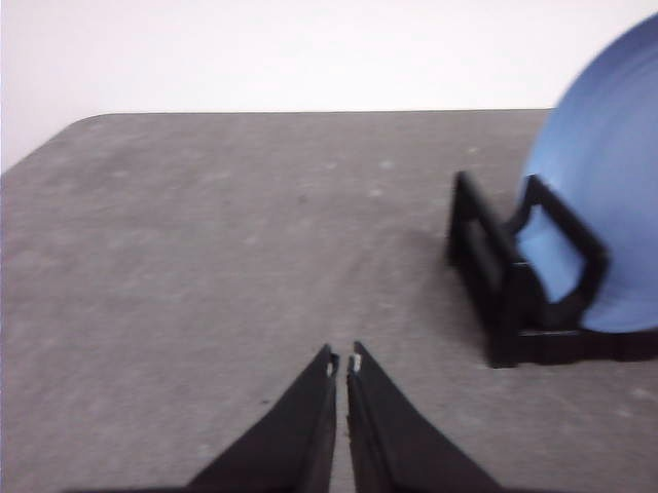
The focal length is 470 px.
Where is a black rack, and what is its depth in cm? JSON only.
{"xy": [533, 329], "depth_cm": 28.8}
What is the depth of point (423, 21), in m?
0.644
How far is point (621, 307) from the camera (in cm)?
28.6
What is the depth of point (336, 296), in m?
0.352
